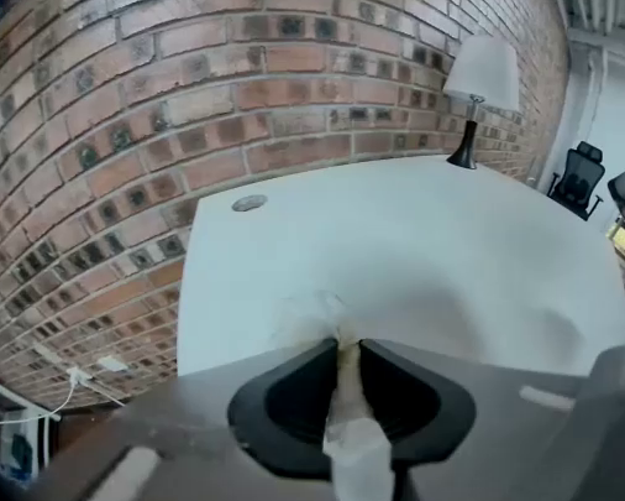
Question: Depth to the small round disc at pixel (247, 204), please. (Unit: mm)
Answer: About 298 millimetres

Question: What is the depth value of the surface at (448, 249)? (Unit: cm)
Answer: About 17.8 centimetres

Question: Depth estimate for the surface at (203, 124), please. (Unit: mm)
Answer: About 274 millimetres

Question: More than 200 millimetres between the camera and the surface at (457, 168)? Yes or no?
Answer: Yes

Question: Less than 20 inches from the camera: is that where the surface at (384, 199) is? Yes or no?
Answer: Yes

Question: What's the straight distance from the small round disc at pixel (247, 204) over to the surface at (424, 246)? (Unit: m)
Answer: About 0.266 metres

